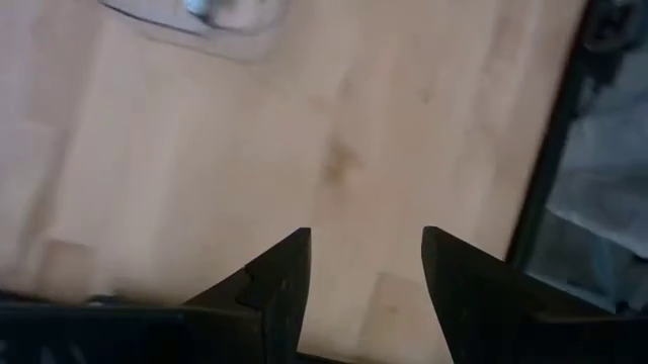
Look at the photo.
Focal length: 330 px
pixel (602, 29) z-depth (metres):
0.372
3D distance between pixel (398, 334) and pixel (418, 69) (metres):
0.299
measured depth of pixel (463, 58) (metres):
0.362
